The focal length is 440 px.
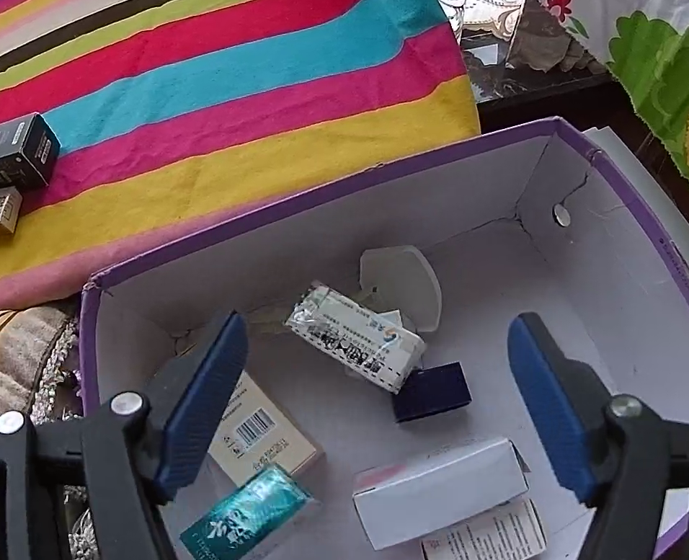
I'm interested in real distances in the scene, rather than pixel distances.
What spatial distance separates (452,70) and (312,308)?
17.5 cm

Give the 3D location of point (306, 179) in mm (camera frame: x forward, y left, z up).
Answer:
(246, 22, 56)

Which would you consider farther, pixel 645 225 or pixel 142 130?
pixel 142 130

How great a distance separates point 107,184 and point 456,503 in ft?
0.913

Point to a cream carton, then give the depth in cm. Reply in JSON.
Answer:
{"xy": [264, 434], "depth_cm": 24.2}

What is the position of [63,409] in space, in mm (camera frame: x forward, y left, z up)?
(196, 148, -75)

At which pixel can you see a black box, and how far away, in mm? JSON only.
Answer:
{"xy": [6, 153], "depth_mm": 225}

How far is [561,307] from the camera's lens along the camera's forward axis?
309mm

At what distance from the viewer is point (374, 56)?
28.0cm

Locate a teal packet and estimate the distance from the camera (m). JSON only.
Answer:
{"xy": [246, 520], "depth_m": 0.183}

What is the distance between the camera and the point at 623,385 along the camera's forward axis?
272 millimetres

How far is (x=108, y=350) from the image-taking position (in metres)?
0.222

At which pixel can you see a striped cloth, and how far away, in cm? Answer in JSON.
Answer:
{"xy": [156, 1], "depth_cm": 34.7}

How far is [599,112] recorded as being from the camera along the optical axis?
3.160 feet

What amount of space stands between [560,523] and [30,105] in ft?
1.745

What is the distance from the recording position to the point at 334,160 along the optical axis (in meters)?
0.250

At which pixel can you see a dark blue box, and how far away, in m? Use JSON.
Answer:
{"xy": [433, 392], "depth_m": 0.276}

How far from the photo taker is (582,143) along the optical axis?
23.1 centimetres

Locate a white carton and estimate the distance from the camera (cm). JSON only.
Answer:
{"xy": [440, 491], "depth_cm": 21.1}

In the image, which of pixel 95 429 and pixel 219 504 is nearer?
pixel 95 429

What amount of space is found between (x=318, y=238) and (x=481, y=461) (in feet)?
0.520

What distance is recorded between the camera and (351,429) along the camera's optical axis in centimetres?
28.7
